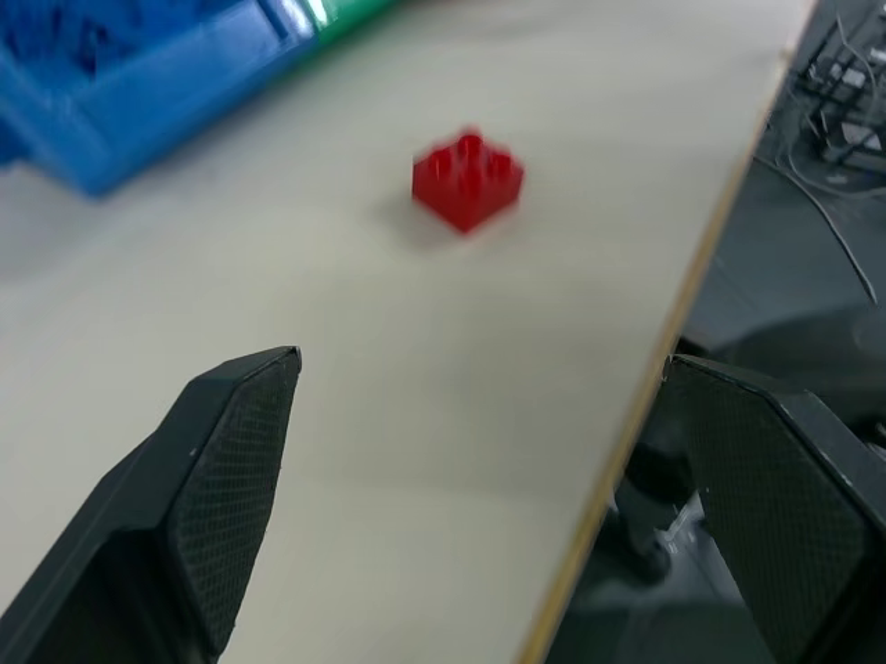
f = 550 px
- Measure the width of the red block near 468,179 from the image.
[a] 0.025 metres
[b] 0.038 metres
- b
